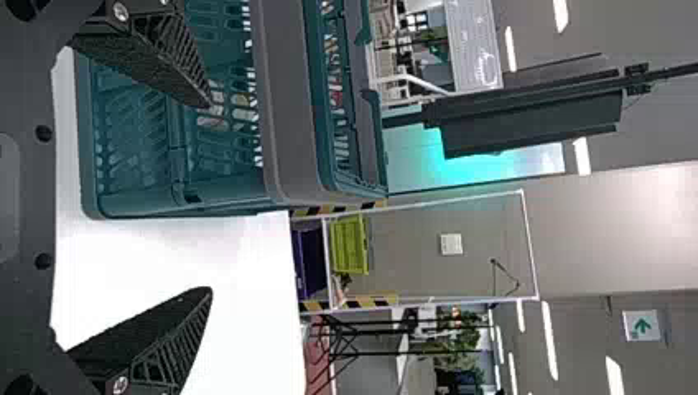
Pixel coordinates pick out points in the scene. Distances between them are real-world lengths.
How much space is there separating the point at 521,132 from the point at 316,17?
4.782 ft

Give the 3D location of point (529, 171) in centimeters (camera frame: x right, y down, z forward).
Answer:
(106.5, -14.6, 216.9)

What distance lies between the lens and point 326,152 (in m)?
0.28

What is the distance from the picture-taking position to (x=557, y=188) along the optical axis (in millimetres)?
2090

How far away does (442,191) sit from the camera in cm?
229.0

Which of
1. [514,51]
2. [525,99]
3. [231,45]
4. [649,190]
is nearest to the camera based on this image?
[231,45]

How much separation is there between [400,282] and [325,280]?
0.50 meters

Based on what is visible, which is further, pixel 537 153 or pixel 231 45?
pixel 537 153

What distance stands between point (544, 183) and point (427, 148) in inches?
28.37

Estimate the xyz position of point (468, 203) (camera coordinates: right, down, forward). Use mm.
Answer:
(709, 46, 2224)

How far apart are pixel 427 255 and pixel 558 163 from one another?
966mm

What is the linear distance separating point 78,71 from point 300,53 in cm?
22.9

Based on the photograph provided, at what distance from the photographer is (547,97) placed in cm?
142.3

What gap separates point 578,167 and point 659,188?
1.43m

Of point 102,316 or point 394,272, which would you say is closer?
point 102,316

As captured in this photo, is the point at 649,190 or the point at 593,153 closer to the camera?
the point at 649,190

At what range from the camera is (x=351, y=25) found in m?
0.58

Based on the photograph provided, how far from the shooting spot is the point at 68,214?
320mm

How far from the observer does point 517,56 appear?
541.5 cm

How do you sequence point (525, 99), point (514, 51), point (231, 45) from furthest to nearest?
point (514, 51) > point (525, 99) > point (231, 45)

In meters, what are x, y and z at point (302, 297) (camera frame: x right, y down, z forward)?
(-0.272, 0.527, 1.860)

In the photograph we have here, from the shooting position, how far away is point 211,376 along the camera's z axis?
477 millimetres

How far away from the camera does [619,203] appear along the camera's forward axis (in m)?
2.01
